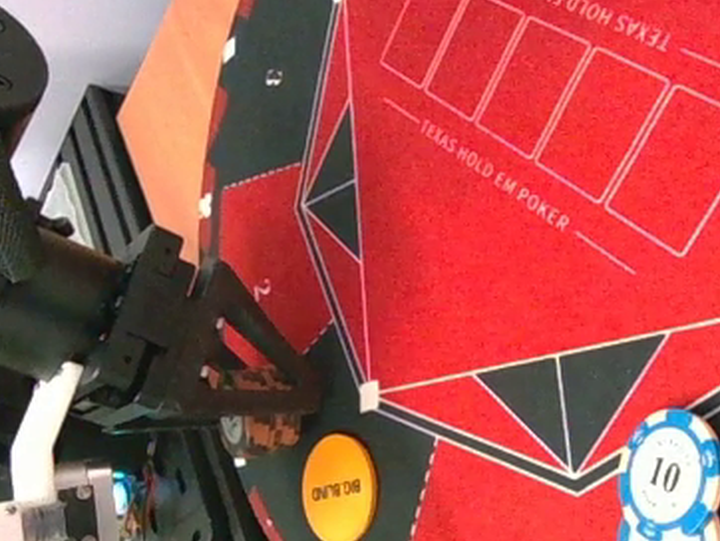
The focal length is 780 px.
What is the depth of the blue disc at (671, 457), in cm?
22.5
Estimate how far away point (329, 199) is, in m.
0.38
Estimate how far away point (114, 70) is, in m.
0.62
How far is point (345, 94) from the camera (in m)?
0.38
